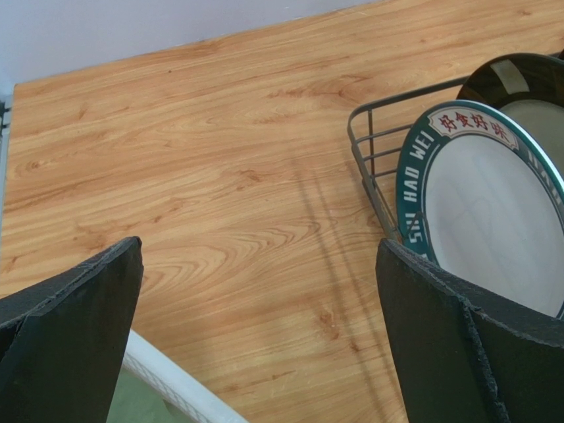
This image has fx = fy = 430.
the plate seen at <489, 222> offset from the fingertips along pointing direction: 9.5 cm
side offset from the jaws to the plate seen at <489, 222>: Right 15.8 cm
